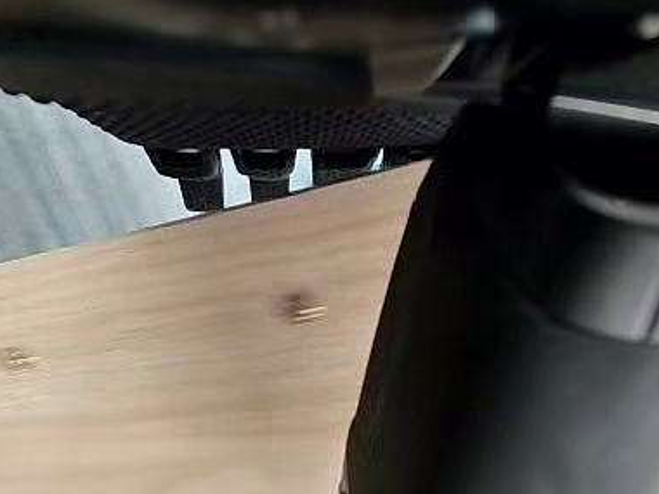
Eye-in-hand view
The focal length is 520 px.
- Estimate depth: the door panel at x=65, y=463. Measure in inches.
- The door panel at x=65, y=463 sits about 6.5 inches away.
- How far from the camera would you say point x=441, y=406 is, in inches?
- Depth: 2.2 inches.
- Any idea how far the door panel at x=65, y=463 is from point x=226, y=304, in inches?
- My estimate is 3.4 inches.
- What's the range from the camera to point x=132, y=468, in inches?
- Roughly 6.3 inches from the viewpoint.
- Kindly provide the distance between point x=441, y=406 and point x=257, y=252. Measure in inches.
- Best guess: 3.6 inches.
